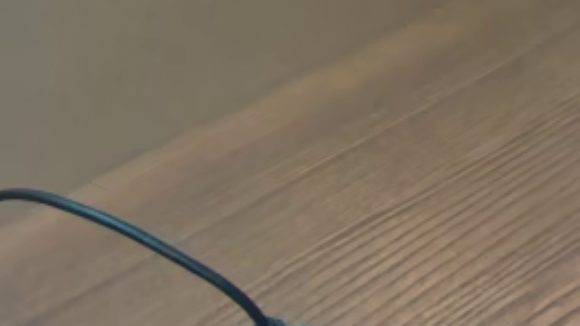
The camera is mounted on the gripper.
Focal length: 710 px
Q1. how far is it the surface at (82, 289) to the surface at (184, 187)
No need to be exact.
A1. 0.12 m

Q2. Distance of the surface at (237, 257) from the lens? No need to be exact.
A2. 0.47 m

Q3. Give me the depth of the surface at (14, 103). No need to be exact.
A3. 0.59 m

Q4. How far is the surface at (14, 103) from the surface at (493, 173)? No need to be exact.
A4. 0.39 m

